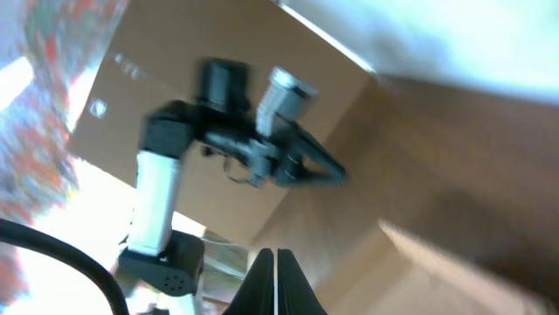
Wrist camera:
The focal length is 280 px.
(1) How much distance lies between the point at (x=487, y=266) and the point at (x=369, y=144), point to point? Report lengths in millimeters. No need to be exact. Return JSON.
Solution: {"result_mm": 416}
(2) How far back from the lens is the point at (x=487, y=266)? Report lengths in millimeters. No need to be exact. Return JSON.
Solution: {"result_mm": 312}
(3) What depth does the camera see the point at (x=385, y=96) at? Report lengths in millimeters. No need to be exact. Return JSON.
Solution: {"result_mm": 759}
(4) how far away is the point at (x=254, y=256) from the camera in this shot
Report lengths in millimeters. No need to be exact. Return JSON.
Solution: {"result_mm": 995}
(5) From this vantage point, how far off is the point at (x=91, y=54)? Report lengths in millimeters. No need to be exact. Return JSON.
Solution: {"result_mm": 2175}
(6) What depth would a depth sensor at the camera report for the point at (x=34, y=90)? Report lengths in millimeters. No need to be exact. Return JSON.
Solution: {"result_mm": 2248}
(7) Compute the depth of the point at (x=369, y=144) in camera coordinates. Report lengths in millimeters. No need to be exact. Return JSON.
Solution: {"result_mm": 700}
